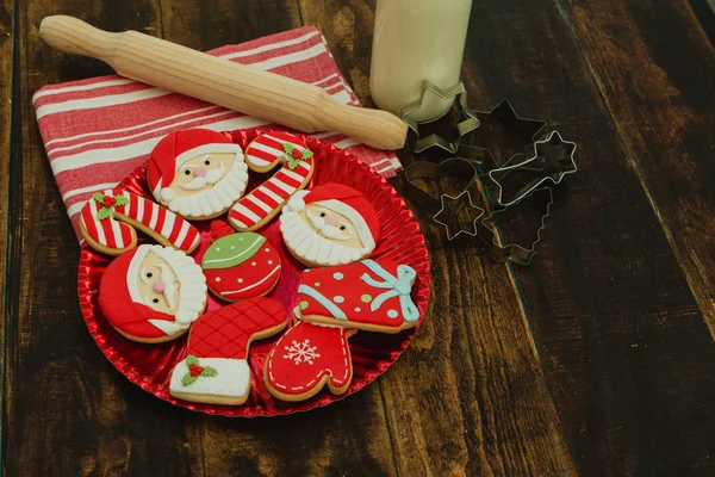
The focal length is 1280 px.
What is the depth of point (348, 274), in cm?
101.0
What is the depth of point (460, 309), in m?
1.068
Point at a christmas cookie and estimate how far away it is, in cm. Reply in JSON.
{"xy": [359, 296], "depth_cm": 99.6}
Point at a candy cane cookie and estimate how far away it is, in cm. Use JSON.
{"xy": [131, 216], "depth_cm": 103.3}
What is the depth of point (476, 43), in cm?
125.7
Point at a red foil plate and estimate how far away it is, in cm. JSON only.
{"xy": [285, 292], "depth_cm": 103.5}
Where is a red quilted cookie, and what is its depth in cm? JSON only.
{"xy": [224, 352], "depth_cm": 97.1}
